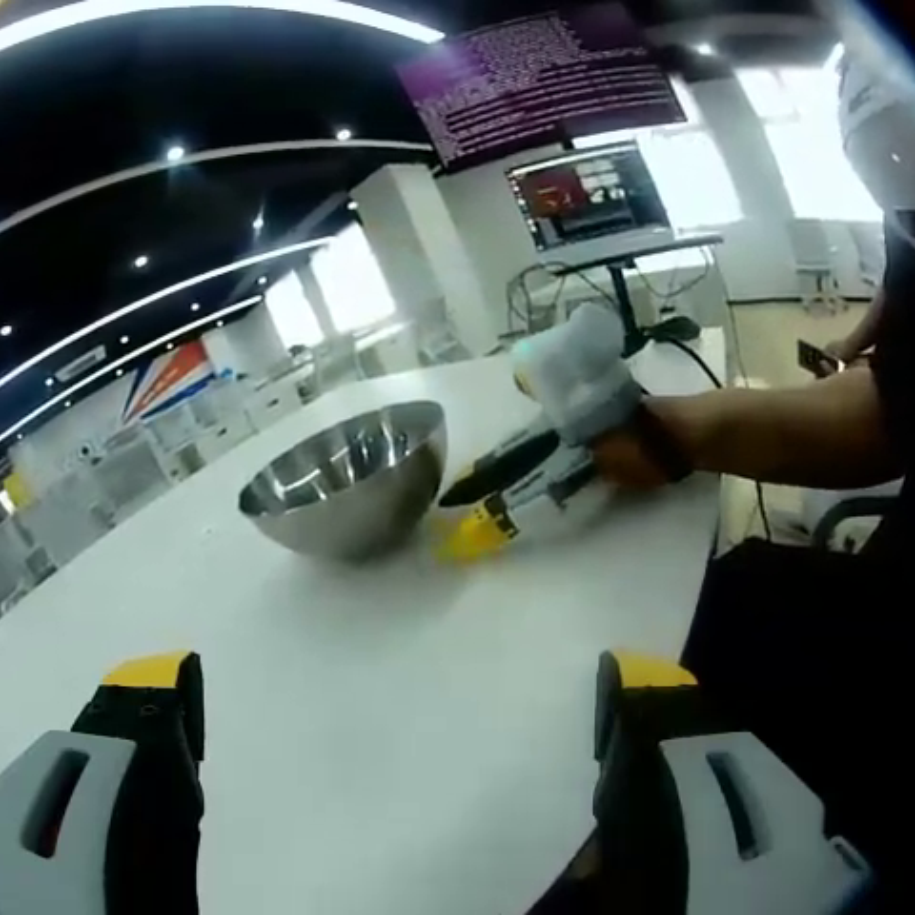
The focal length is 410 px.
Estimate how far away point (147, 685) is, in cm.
7.7
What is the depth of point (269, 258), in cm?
498.1
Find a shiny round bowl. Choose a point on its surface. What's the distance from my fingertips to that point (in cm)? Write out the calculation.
Where the fingertips would meet: at (391, 621), depth: about 12.4 cm
Shiny round bowl: at (344, 494), depth: about 27.1 cm
Forward = object depth - fingertip depth = 27.1 - 12.4 = 14.7 cm
Right of the fingertips: about -3.5 cm
Down from the fingertips: about -3.1 cm
Distance = sqrt(forward^2 + right^2 + down^2) = sqrt(14.7^2 + (-3.5)^2 + (-3.1)^2) = 15.4 cm
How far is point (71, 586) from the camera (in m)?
0.621
